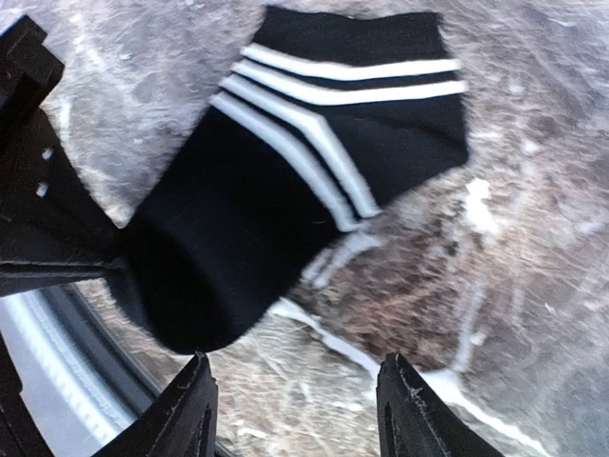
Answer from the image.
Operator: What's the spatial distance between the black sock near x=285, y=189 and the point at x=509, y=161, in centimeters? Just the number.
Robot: 8.3
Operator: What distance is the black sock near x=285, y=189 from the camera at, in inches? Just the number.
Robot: 4.8
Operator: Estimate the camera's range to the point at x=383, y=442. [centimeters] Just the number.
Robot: 8.2
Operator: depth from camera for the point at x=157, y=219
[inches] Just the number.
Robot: 5.7
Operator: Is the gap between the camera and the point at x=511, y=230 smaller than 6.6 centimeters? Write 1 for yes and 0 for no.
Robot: 0
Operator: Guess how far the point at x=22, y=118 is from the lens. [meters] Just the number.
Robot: 0.083
